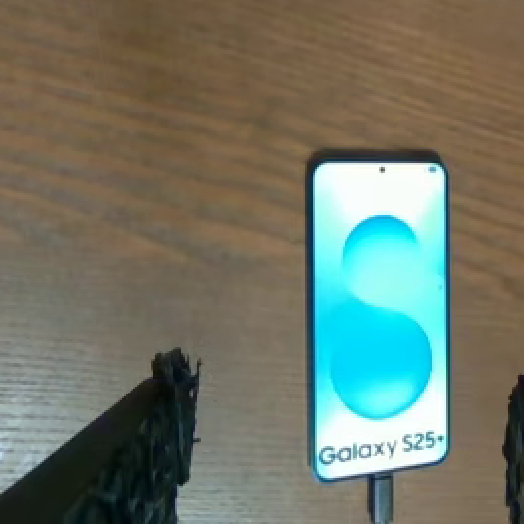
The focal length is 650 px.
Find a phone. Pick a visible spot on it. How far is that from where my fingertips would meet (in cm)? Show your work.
Where the fingertips would meet: pixel (343, 417), depth ~ 9.5 cm
Phone: pixel (377, 194), depth ~ 32.6 cm
Forward = object depth - fingertip depth = 32.6 - 9.5 = 23.1 cm
Right of the fingertips ~ 1.5 cm
Down from the fingertips ~ -3.1 cm
Distance = sqrt(forward**2 + right**2 + down**2) = sqrt(23.1**2 + 1.5**2 + (-3.1)**2) = 23.4 cm
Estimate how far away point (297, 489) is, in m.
0.317
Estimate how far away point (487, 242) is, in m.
0.358
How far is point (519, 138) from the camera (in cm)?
36.7
